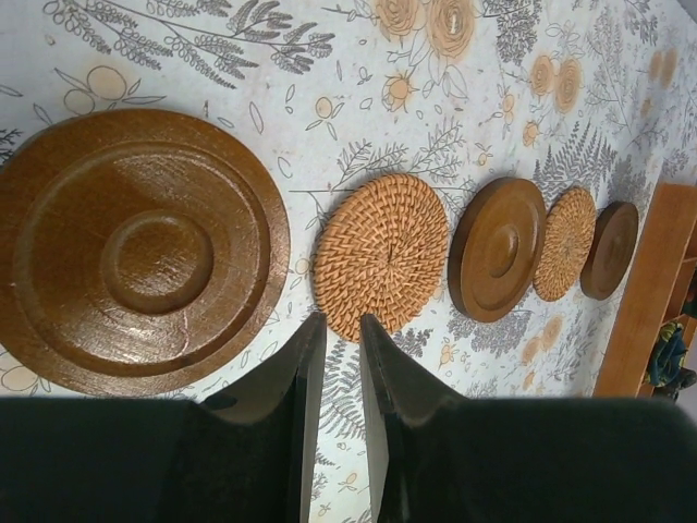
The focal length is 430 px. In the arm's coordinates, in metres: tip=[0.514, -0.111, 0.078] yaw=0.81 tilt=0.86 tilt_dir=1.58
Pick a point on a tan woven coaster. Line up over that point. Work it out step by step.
Tan woven coaster: at (381, 253)
Where the gripper would land: (265, 281)
Offset right in the picture: about 0.074 m
Offset up in the picture: about -0.002 m
Picture right, in the arm's axes = (cos(yaw), sin(yaw)) = (cos(0.81), sin(0.81)) = (0.689, 0.724)
Picture up, in the arm's axes = (-sin(yaw), cos(yaw)) = (-0.724, 0.689)
Move = offset right * picture right + offset up * picture up = 0.074 * (0.689, 0.724) + (-0.002) * (-0.724, 0.689) = (0.052, 0.052) m
Target = tip + move = (0.514, -0.111) + (0.052, 0.052) = (0.566, -0.059) m
Length of the move = sqrt(0.052^2 + 0.052^2) = 0.074 m
Lined up already (within 0.02 m)? 0.074 >= 0.02, so no
